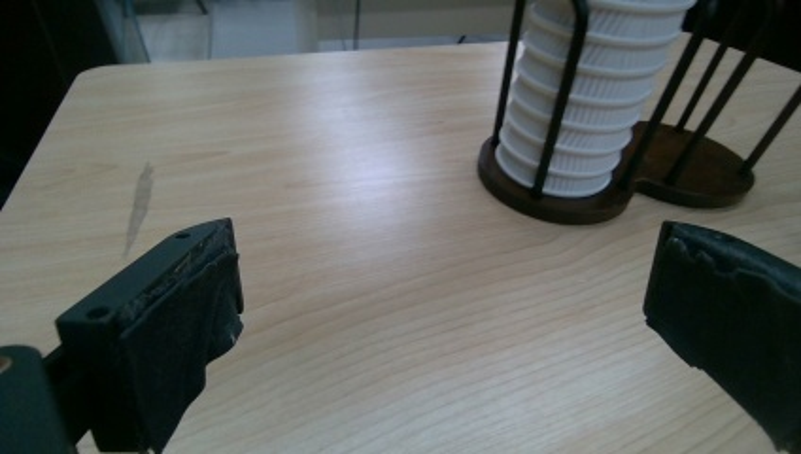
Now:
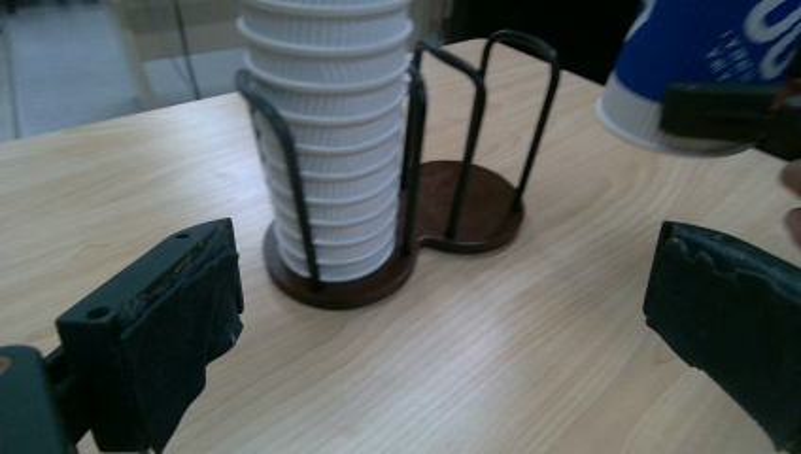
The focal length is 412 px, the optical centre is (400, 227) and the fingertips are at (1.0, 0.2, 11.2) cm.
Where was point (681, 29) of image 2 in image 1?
out of view
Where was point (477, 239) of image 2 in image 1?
[699, 191]
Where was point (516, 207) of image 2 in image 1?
[745, 173]
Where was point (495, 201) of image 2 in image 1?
[721, 166]
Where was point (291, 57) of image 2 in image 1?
out of view
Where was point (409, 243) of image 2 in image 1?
[628, 179]
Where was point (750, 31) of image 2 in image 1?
out of view
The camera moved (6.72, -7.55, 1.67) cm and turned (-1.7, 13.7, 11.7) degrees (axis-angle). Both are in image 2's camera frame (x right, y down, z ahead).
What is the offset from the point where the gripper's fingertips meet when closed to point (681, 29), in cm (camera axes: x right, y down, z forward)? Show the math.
Match in image 1: out of view, so can't triangulate
Depth by eye ≈ 18.0 cm
Right of the camera ≈ 12.4 cm
Down from the camera ≈ -8.8 cm
From the fingertips = (right, down, depth) - fingertips = (12.4, -8.8, 18.0) - (1.0, 0.2, 11.2) = (11.4, -9.0, 6.8) cm
Would the fingertips close on that exact spot? no
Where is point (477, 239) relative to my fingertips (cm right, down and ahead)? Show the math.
Match in image 1: (699, 191)
Lens distortion: small
Without the rotation = (699, 191) rotated by (1.7, -13.7, -11.7) degrees = (558, 140)
Disparity in y = 140 - 239 = -99 px
Pixels from centre = 140 - 227 = -87 px
Depth = (focal length × move down - pixels from centre × move ahead) / disparity = (412 × (-7.55) - (-87) × 1.67) / (-99) = (-3110.6 - (-145.29)) / (-99) = -2965.31 / (-99) = 30.0 cm
Right of the camera = (x - centre x) × depth / focal length = (477 - 400) × 30.0 / 412 = 5.6 cm
Down from the camera = (y - centre y) × depth / focal length = (239 - 227) × 30.0 / 412 = 0.9 cm
From the fingertips = (right, down, depth) - fingertips = (5.6, 0.9, 30.0) - (1.0, 0.2, 11.2) = (4.6, 0.7, 18.8) cm
Would the fingertips close on that exact spot? no
